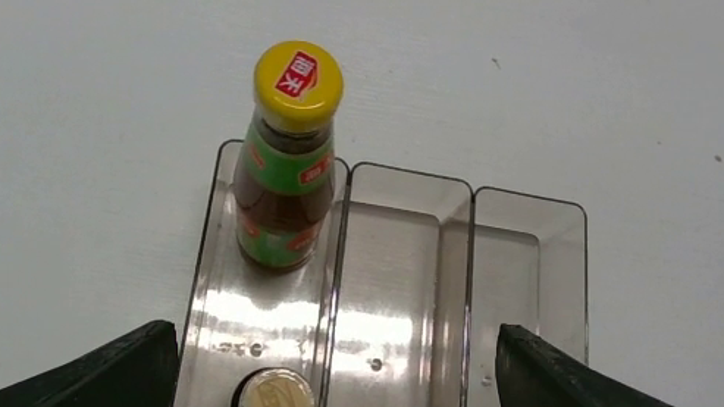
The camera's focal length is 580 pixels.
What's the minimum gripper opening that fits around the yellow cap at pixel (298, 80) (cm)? 3 centimetres
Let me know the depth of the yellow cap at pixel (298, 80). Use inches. 8 inches
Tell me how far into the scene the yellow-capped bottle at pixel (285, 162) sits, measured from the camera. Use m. 0.24 metres
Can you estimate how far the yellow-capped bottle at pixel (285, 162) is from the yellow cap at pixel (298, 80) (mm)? 42 millimetres
